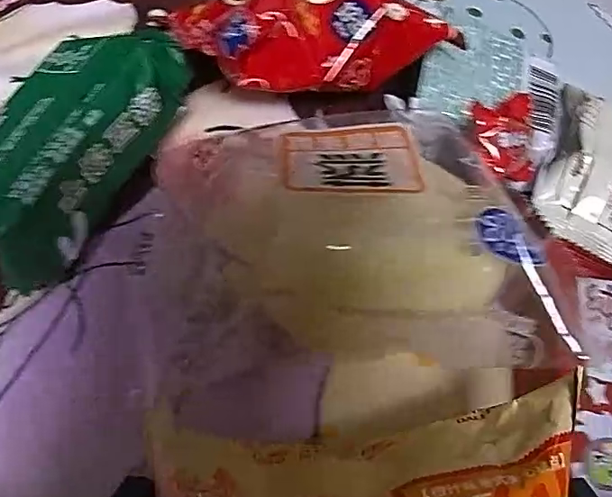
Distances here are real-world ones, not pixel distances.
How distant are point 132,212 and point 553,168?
137mm

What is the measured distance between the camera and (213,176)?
129 millimetres

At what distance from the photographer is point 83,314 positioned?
13.4 cm

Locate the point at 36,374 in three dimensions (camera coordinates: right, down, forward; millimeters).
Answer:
(-68, 29, 125)

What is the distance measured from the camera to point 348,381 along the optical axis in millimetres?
138

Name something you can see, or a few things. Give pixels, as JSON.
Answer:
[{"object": "Swiss roll bag", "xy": [354, 439]}]

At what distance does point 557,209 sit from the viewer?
181 millimetres

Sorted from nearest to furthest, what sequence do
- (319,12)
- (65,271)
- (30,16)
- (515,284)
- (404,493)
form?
(404,493)
(515,284)
(65,271)
(319,12)
(30,16)

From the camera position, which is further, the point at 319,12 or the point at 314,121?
the point at 319,12

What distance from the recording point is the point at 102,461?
0.390 feet

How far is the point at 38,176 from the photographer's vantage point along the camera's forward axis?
11.8 cm

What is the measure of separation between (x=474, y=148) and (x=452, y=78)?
2.10 inches

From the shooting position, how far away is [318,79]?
15.7 cm

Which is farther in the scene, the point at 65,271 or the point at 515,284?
the point at 65,271

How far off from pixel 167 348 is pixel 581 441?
10.6cm

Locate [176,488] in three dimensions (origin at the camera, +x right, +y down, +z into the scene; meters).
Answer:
(-0.024, 0.042, 0.091)

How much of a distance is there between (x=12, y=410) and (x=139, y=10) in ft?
0.477

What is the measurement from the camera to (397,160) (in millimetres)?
121
